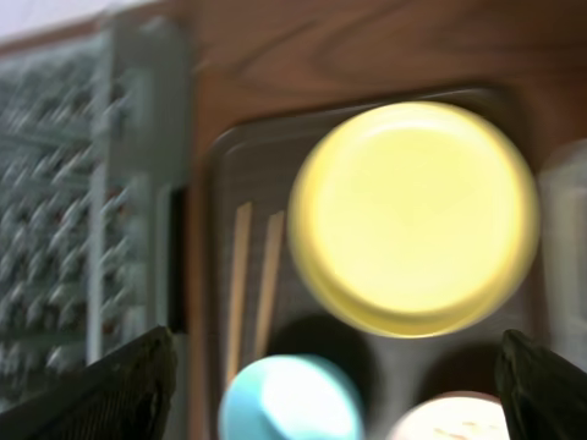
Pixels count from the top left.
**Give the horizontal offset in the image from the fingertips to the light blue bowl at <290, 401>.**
1.5 in to the left

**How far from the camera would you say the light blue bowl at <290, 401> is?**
14.0 in

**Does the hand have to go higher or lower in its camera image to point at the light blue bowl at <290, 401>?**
Down

